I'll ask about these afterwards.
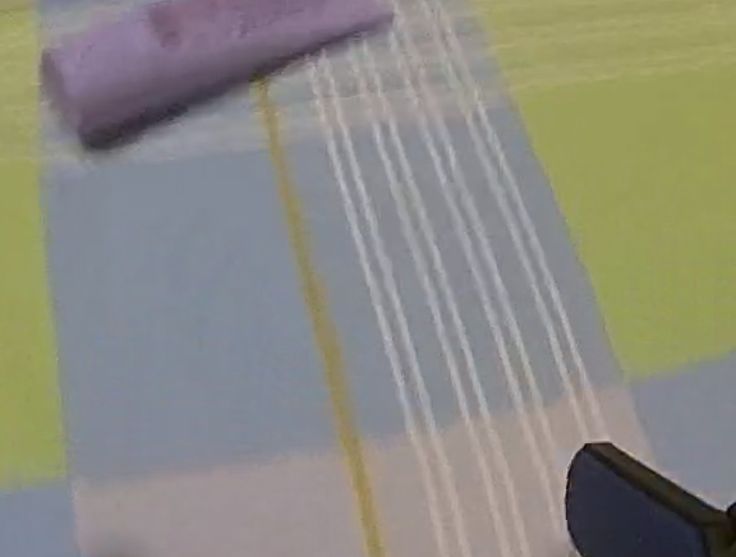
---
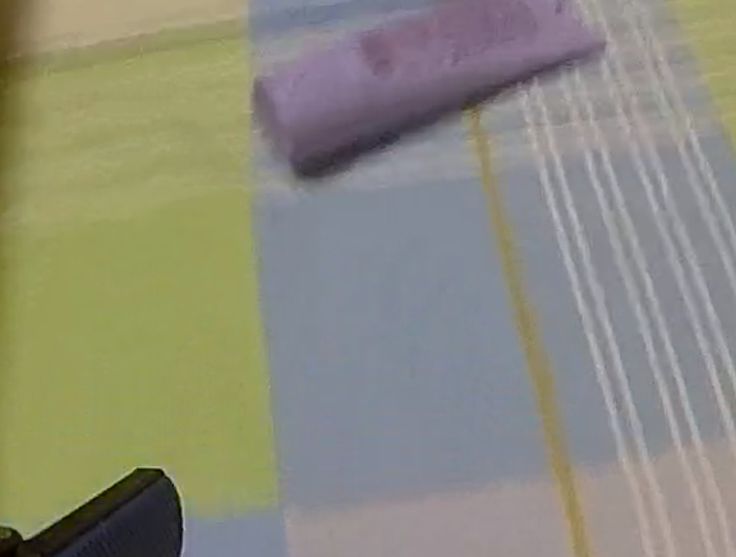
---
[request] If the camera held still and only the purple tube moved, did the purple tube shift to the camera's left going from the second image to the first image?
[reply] Yes
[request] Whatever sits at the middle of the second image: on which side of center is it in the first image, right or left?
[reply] Left
